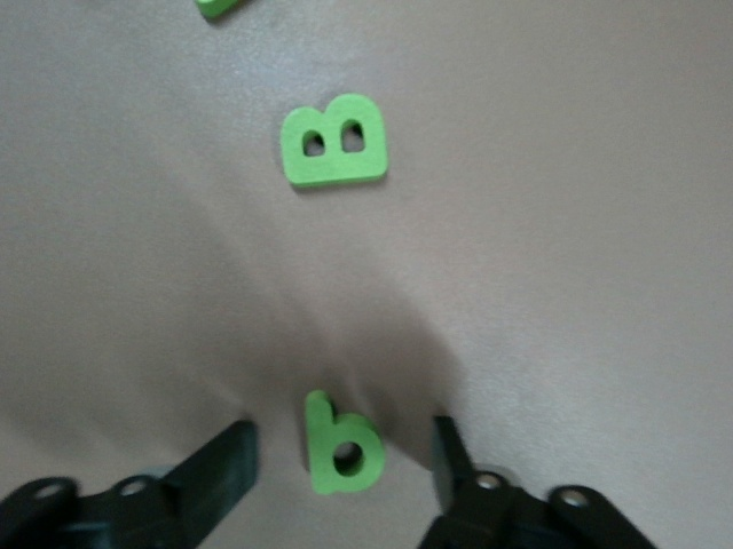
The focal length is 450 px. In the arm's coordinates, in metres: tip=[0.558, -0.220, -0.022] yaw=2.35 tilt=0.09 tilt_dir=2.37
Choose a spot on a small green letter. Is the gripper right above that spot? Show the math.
Small green letter: at (329, 431)
Where the gripper would land: (342, 447)
Gap right in the image ≈ -0.004 m
Gap up in the image ≈ 0.016 m
Image right, in the arm's axes = (cos(yaw), sin(yaw)) = (cos(2.35), sin(2.35)) = (-0.703, 0.711)
Image up, in the arm's axes = (-sin(yaw), cos(yaw)) = (-0.711, -0.703)
Move = gap right * image right + gap up * image up = -0.004 * (-0.703, 0.711) + 0.016 * (-0.711, -0.703) = (-0.009, -0.014) m
New position = tip + move = (0.558, -0.220) + (-0.009, -0.014) = (0.549, -0.234) m
Length of the move = sqrt((-0.009)^2 + (-0.014)^2) = 0.017 m
Lined up (within 0.02 m)? 0.017 < 0.02, so yes
